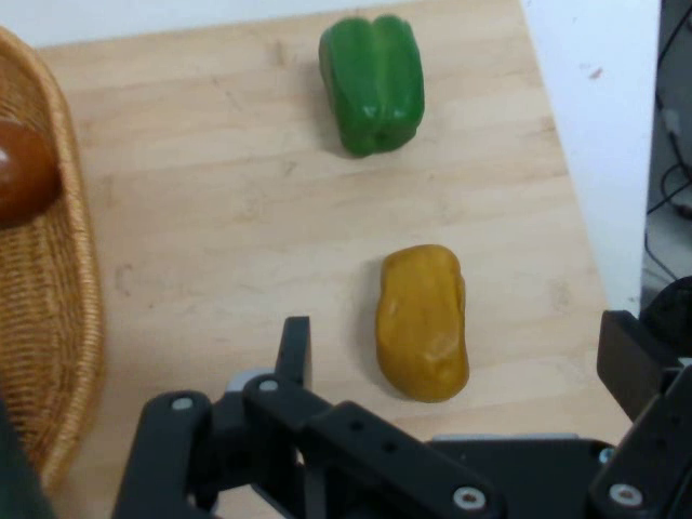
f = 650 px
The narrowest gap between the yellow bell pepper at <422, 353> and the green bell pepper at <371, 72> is 8 cm.
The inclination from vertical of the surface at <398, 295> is 74°.
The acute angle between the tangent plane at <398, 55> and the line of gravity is 79°.
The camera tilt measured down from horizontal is 68°.
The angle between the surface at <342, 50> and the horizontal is 15°.
